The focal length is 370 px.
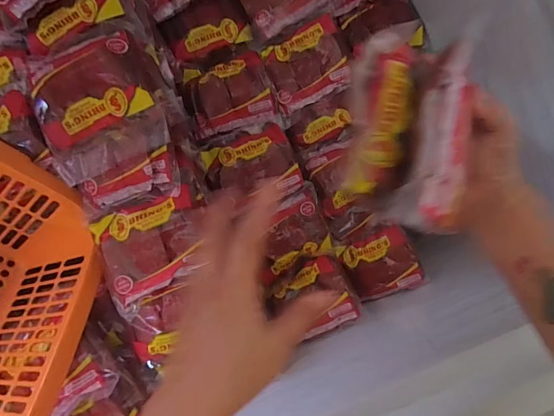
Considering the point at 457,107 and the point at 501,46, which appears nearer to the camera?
the point at 457,107

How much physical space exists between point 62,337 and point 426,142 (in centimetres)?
40.6

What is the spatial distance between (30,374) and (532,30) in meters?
0.656

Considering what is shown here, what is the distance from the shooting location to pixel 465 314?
421 millimetres

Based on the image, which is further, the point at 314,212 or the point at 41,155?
the point at 314,212

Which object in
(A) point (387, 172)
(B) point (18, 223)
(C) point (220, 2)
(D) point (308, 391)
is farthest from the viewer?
(C) point (220, 2)

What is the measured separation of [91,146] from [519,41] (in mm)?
494

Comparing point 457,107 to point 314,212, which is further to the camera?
point 314,212

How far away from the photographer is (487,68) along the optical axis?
0.476 m

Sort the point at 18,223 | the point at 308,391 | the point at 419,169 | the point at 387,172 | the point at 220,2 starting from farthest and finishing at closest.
the point at 220,2 > the point at 18,223 > the point at 308,391 > the point at 387,172 > the point at 419,169

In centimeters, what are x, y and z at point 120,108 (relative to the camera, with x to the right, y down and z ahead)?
(-17.1, -10.8, 40.4)

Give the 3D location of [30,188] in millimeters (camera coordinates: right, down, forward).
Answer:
(-287, -23, 432)

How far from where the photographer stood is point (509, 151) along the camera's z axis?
11.66 inches

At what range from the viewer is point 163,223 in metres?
0.407

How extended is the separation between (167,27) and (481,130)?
1.475 feet

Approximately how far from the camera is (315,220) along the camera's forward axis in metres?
0.547

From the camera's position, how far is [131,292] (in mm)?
416

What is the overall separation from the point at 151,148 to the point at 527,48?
1.408 ft

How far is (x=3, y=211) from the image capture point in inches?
18.27

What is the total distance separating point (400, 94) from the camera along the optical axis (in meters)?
0.278

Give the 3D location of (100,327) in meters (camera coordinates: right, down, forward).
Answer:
(-0.207, 0.140, 0.434)

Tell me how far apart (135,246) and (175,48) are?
303mm

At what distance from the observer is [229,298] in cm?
24.0
